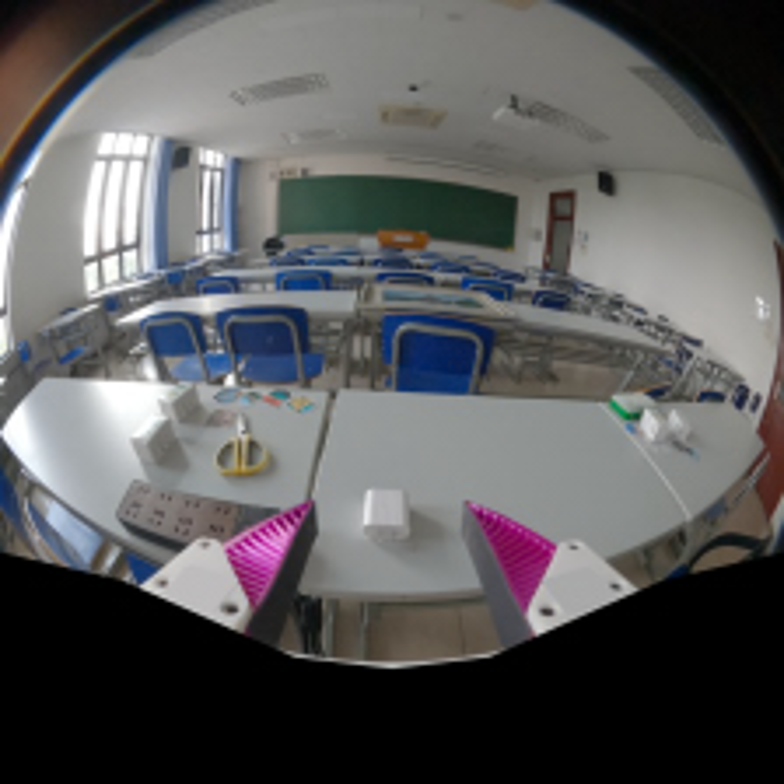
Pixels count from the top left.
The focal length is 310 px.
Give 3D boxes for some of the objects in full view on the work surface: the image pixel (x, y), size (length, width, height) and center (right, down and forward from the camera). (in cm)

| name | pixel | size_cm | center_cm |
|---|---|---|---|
| white box | [386, 519] | [4.8, 4.6, 2.7] | [-0.6, 14.0, 32.4] |

